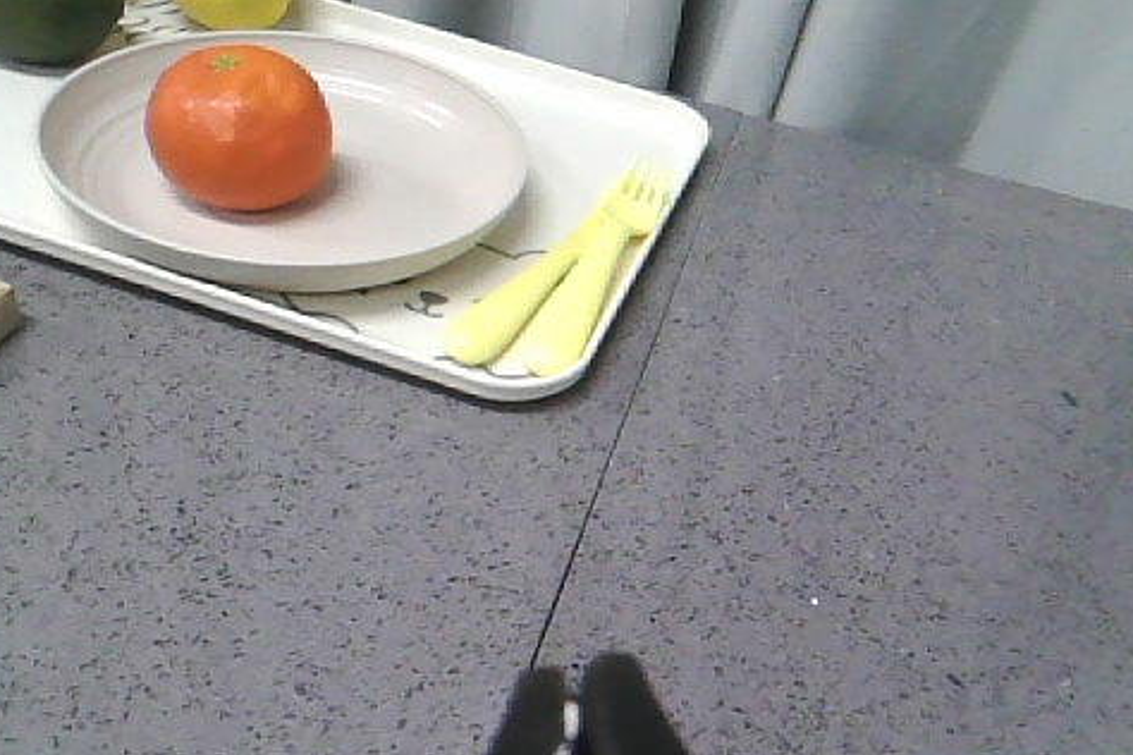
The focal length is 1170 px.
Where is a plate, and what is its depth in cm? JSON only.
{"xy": [426, 170], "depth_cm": 54.0}
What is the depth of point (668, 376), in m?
0.451
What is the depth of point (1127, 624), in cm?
38.7
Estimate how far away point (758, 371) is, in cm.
46.3
